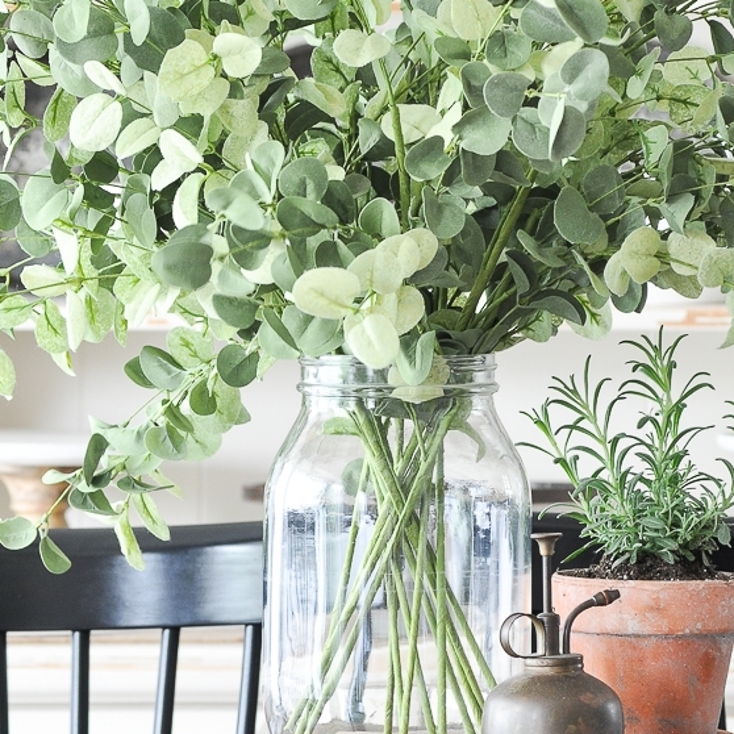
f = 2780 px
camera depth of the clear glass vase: 5.2 ft.
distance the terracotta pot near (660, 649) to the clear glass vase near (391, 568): 0.6 ft.
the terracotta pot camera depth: 5.5 ft.
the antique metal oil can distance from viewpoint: 5.0 ft.
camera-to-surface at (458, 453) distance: 5.2 ft.
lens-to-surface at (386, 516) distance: 5.2 ft.
